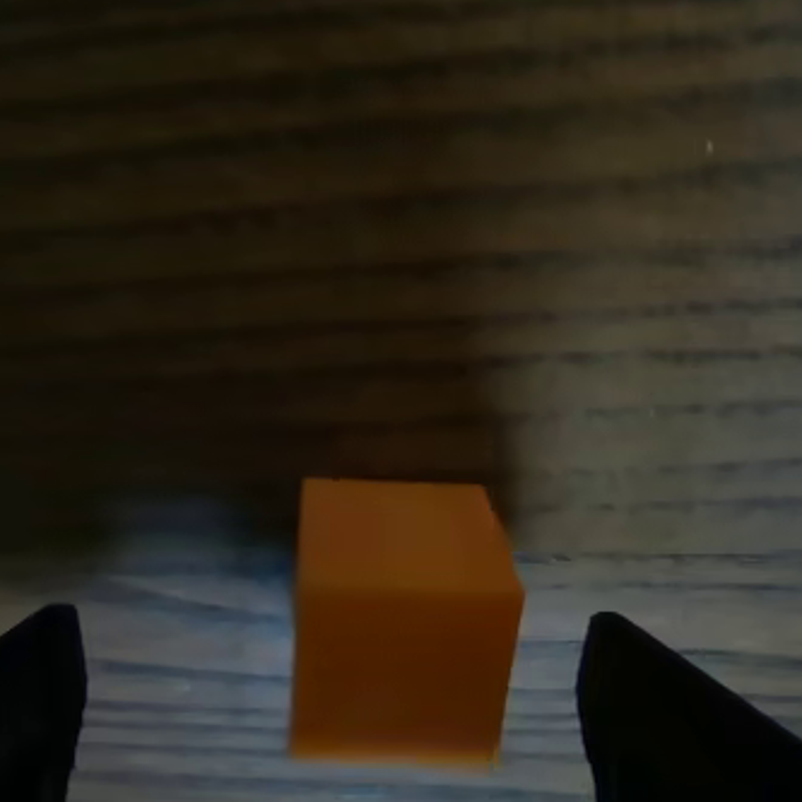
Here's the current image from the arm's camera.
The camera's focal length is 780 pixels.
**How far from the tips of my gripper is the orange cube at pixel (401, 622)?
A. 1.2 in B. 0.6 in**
B.

